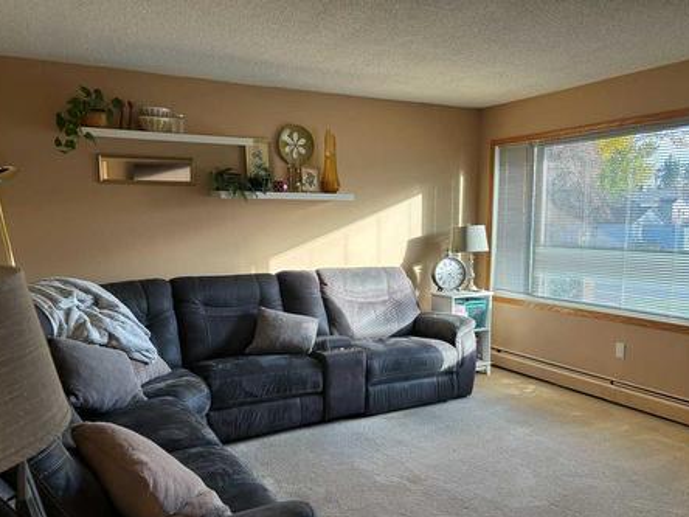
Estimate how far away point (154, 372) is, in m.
3.348
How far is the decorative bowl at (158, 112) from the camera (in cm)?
394.6
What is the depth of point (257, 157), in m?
4.426
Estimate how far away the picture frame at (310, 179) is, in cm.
464.8
